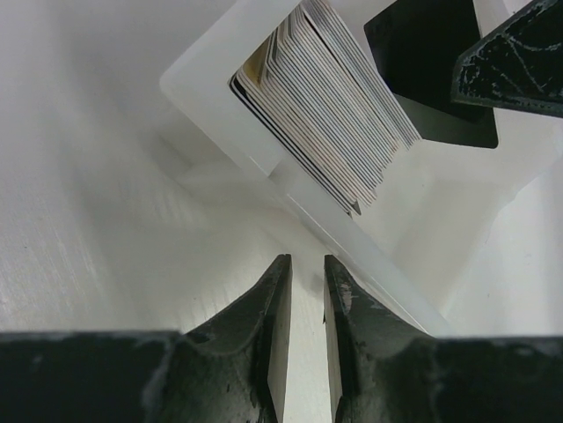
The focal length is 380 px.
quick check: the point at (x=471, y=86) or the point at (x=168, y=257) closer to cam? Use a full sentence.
From the camera's viewpoint, the closer of the point at (x=471, y=86) and the point at (x=168, y=257) is the point at (x=471, y=86).
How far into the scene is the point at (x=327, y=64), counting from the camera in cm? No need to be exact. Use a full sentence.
The camera sees the point at (x=327, y=64) at a depth of 11 cm.
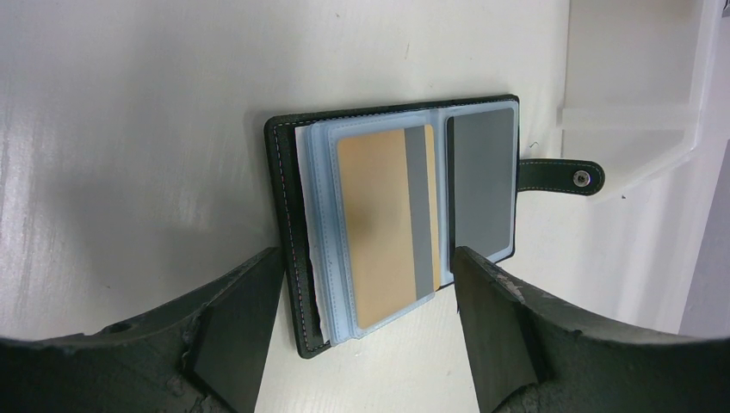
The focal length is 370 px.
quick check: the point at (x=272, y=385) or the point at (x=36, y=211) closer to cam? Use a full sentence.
From the camera's viewpoint, the closer of the point at (x=272, y=385) and the point at (x=36, y=211) is the point at (x=36, y=211).
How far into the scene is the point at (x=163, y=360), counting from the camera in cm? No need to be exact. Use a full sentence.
The camera sees the point at (x=163, y=360) at a depth of 6 cm.
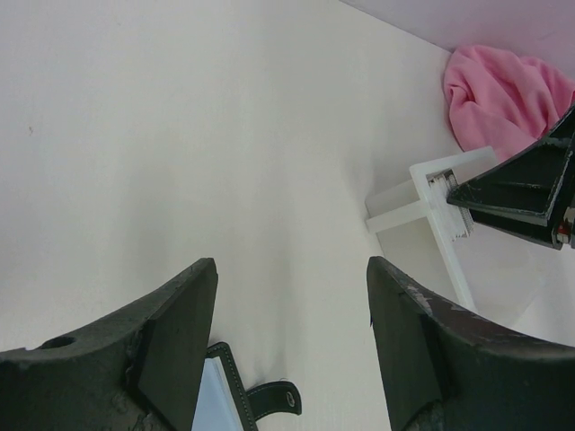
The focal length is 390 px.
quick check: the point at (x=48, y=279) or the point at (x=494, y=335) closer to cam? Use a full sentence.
From the camera's viewpoint, the closer of the point at (x=48, y=279) and the point at (x=494, y=335) is the point at (x=494, y=335).
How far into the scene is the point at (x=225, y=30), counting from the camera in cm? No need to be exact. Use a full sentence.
The camera sees the point at (x=225, y=30) at a depth of 35 cm.
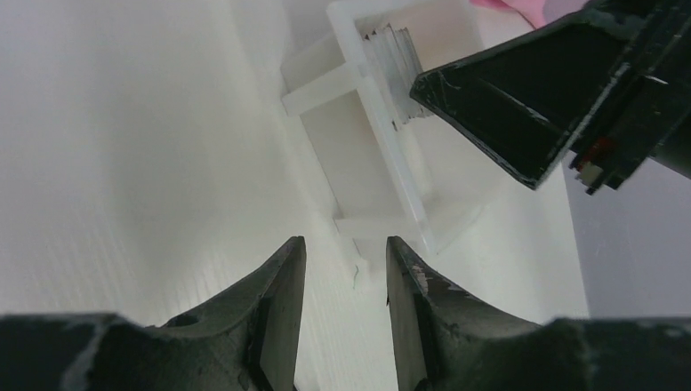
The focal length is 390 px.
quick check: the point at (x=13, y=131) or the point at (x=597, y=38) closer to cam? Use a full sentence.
From the camera's viewpoint, the closer of the point at (x=13, y=131) and the point at (x=597, y=38) is the point at (x=597, y=38).
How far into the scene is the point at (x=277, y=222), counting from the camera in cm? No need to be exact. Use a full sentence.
The camera sees the point at (x=277, y=222) at a depth of 24 cm.
